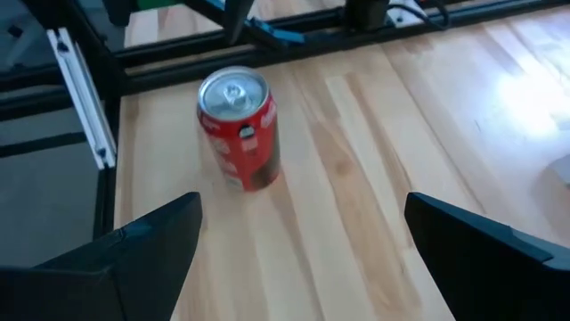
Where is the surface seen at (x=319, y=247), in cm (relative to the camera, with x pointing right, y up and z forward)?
(3.4, -8.6, 28.3)

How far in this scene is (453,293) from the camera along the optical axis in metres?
0.08

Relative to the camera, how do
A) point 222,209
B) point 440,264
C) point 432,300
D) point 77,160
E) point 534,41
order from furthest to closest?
point 534,41 > point 77,160 > point 222,209 > point 432,300 > point 440,264

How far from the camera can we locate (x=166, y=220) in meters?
0.08

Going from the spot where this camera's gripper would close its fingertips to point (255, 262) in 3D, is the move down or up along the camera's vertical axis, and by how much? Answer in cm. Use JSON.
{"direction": "down", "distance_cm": 8.0}

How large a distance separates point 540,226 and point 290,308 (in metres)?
0.26

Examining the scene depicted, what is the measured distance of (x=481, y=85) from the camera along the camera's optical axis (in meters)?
0.38

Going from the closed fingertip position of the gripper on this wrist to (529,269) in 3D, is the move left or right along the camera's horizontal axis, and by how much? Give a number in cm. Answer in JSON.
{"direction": "right", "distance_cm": 4.1}

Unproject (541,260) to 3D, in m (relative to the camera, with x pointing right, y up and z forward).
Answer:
(0.054, -0.021, 0.060)

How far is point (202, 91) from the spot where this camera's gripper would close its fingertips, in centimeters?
15.6

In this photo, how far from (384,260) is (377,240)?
20 mm

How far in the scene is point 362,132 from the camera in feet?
1.14

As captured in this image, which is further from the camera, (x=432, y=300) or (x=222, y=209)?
(x=222, y=209)

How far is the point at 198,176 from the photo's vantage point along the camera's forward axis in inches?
12.85

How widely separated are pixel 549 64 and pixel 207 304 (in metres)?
0.52

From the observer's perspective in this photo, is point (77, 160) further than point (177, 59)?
No

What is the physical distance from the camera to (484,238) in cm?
7.2

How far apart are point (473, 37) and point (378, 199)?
1.013 ft

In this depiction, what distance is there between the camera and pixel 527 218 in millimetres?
289

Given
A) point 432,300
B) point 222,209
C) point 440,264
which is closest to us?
point 440,264

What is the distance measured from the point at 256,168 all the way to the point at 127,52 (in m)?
0.29

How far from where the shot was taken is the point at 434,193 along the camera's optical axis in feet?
1.00

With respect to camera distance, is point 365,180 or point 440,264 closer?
point 440,264

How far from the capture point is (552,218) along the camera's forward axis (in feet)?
0.94

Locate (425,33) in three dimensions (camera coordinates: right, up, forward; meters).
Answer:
(0.211, 0.187, 0.431)

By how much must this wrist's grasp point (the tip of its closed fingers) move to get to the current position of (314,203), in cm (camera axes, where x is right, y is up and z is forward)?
(2.2, -2.8, 19.6)

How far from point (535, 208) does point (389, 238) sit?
0.16 meters
